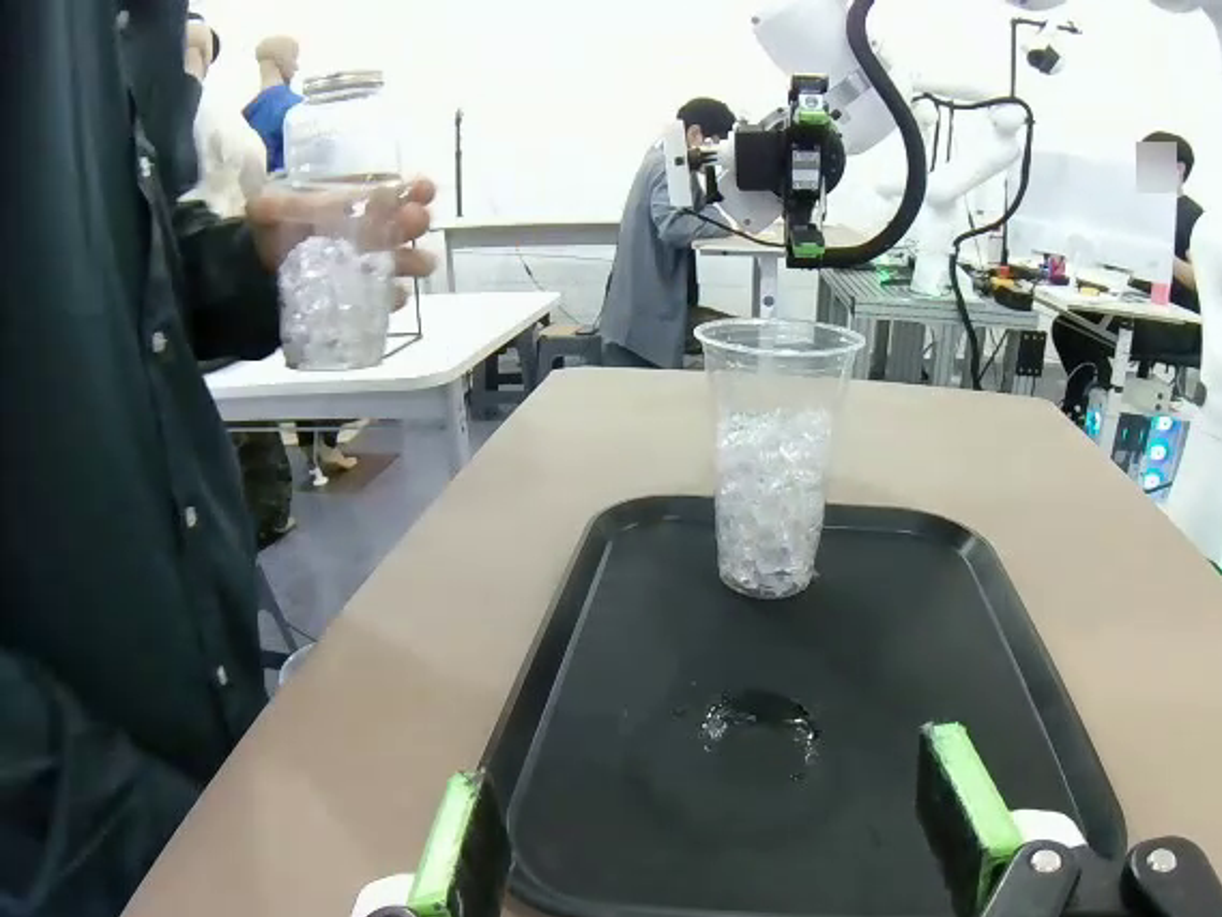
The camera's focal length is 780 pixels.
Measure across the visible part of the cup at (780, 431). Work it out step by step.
Real span ≈ 16.1 cm
Opposite edges: (780, 321), (780, 598)
Apparent span = 598 - 321 = 277 px
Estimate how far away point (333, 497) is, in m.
2.72
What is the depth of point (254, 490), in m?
2.27
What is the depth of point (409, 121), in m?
3.30
